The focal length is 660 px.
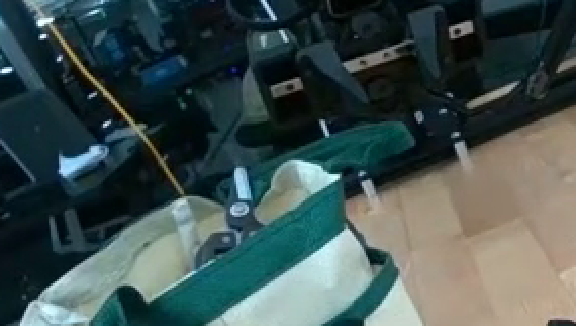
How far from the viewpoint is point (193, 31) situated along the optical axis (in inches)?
148.02

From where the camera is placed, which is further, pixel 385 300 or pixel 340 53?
pixel 340 53

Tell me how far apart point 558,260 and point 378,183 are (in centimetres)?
31.9

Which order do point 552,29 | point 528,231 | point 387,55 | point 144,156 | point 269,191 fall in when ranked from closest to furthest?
1. point 269,191
2. point 528,231
3. point 387,55
4. point 552,29
5. point 144,156

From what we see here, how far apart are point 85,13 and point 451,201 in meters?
3.445

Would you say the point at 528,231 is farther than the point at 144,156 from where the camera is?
No

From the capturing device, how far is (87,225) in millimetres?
3065

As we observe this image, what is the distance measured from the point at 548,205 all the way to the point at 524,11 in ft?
2.032

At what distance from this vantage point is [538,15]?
1014 millimetres

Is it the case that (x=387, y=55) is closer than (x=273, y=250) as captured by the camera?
No

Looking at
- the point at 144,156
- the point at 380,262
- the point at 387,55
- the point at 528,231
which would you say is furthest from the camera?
the point at 144,156

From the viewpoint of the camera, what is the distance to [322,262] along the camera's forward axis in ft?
0.889

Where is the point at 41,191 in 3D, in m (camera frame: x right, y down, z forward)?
(-0.792, 0.101, 2.289)

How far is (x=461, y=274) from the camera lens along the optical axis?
46.9 cm

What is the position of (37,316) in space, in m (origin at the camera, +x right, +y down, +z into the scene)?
(-0.123, 0.077, 0.341)

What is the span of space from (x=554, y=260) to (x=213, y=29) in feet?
11.369

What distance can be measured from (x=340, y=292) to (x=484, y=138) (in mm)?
482

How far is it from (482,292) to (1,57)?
3.709 m

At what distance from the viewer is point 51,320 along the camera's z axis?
337 millimetres

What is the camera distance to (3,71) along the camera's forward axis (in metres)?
3.745

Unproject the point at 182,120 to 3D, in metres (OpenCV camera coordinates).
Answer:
(-0.563, -0.224, 3.823)

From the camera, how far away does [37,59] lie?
368.9 cm

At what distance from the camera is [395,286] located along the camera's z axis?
29.2 centimetres
